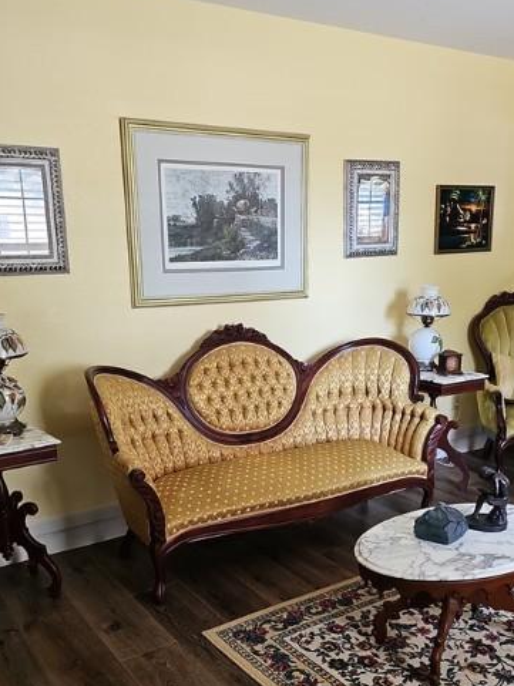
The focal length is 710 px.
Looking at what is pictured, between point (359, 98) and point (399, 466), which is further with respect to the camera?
point (359, 98)

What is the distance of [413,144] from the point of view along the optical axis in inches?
196

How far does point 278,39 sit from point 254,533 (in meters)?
2.86

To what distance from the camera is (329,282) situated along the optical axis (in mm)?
4700

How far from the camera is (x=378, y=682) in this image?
2.50 m

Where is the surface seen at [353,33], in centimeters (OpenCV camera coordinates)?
(60, -189, 459)

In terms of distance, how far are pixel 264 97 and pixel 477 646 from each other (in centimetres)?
318

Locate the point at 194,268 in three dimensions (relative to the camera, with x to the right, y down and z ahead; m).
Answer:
(-0.36, -0.42, 4.12)

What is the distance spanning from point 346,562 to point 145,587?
1023mm

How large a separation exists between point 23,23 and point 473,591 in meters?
3.22

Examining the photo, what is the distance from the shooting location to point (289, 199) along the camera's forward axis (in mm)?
4434

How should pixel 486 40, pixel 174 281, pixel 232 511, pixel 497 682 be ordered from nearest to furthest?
pixel 497 682
pixel 232 511
pixel 174 281
pixel 486 40

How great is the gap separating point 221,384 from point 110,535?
107 centimetres

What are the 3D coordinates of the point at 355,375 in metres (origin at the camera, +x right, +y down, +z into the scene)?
(0.62, 0.21, 4.45)

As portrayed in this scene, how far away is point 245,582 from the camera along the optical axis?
3.37m

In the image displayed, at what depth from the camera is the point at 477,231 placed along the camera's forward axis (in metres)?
5.42

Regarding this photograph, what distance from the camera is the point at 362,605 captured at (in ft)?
10.1

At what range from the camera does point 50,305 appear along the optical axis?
369cm

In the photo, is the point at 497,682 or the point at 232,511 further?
the point at 232,511

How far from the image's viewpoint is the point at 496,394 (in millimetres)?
4802

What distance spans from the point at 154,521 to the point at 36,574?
0.77 meters

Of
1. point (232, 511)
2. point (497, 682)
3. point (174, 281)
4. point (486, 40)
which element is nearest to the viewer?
point (497, 682)
